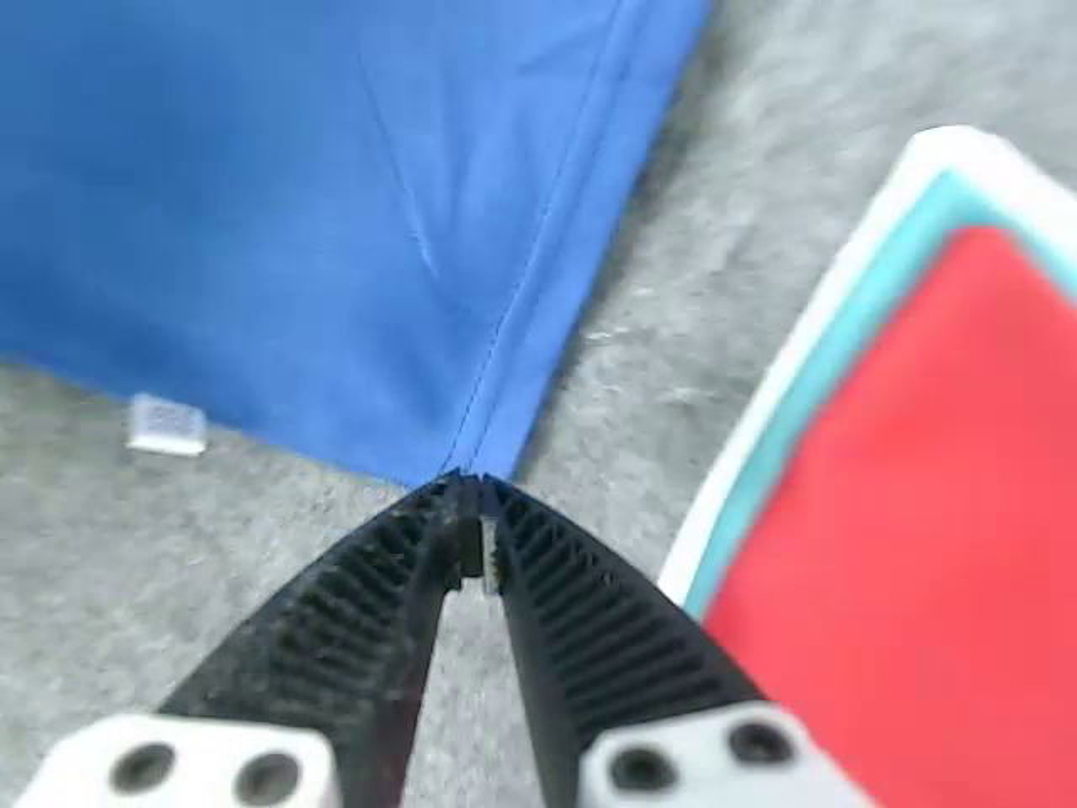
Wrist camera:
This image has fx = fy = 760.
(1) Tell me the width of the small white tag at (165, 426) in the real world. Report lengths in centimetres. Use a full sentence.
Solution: The small white tag at (165, 426) is approximately 1.9 centimetres in width.
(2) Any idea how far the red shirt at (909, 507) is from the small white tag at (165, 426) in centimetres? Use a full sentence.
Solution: A straight line from the red shirt at (909, 507) to the small white tag at (165, 426) would be 17.6 centimetres long.
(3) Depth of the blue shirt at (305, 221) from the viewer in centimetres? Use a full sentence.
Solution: In this image, the depth of the blue shirt at (305, 221) is roughly 18.0 centimetres.
